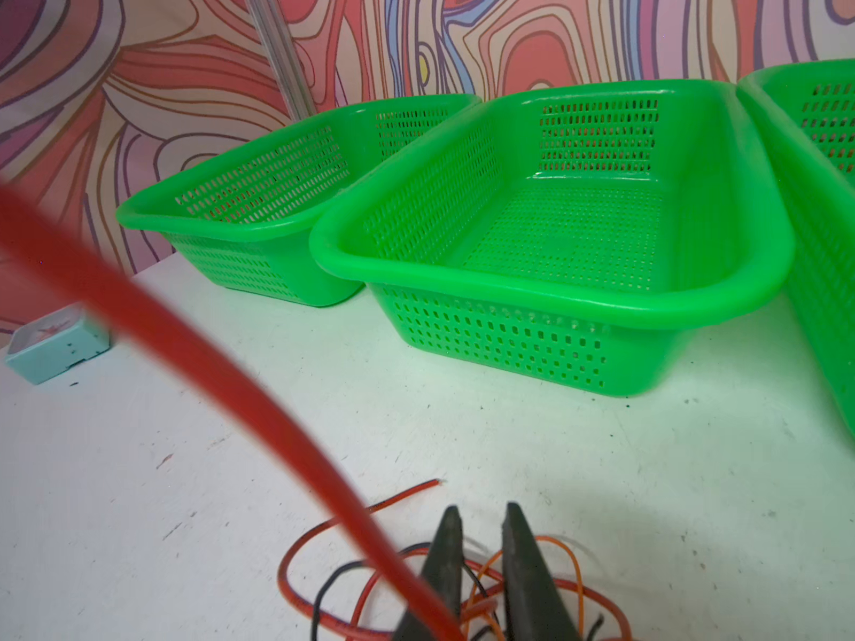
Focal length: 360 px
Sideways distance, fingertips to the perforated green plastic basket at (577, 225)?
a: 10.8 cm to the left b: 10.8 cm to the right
b
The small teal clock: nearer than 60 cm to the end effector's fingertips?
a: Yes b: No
a
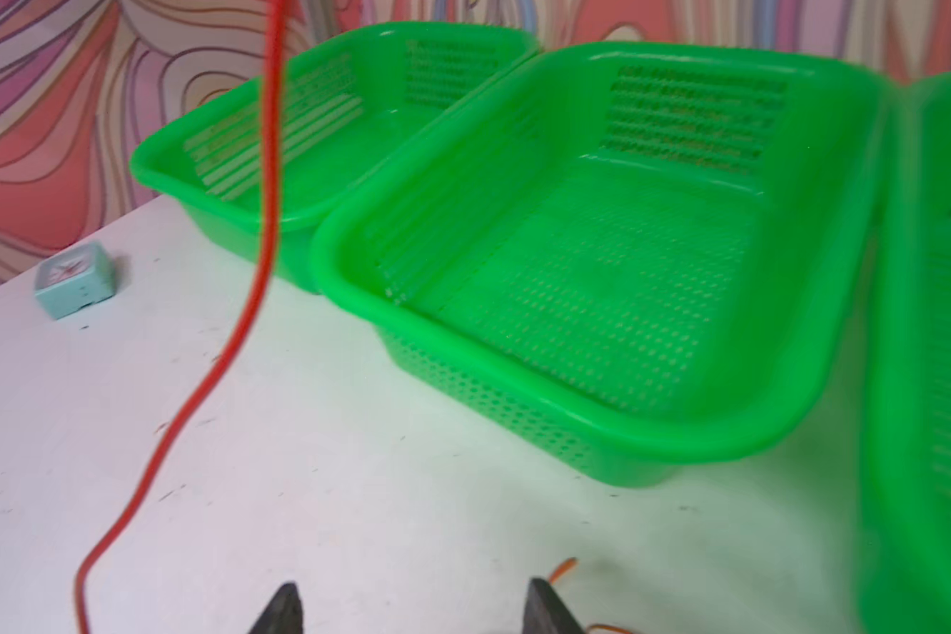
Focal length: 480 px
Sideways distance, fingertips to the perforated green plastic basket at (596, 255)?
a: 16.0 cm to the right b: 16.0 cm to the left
a
